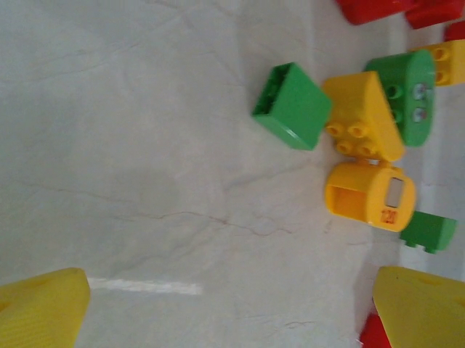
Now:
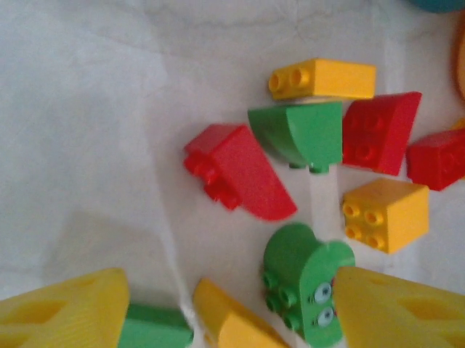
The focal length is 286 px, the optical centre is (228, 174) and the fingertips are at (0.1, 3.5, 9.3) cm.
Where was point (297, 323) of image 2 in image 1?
[400, 116]
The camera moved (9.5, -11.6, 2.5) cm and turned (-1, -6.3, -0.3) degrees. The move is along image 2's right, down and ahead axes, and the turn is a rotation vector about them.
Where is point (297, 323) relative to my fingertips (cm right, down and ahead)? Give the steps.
Same point in image 1: (400, 116)
Lens distortion: small
Corrected for the turn = (400, 116) rotated by (1, 6.3, 0.3) degrees = (447, 107)
Shift in y = 107 - 323 = -216 px
Pixels from centre = 107 - 174 = -67 px
Depth = (focal length × move down - pixels from centre × move ahead) / shift = (286 × (-11.6) - (-67) × 2.5) / (-216) = (-3317.6 - (-167.5)) / (-216) = -3150.1 / (-216) = 14.6 cm
Right of the camera = (x - centre x) × depth / focal length = (297 - 228) × 14.6 / 286 = 3.5 cm
Down from the camera = (y - centre y) × depth / focal length = (323 - 174) × 14.6 / 286 = 7.6 cm
From the fingertips = (right, down, depth) - fingertips = (3.5, 7.6, 14.6) - (0.1, 3.5, 9.3) = (3.4, 4.1, 5.3) cm
Between the fingers? no
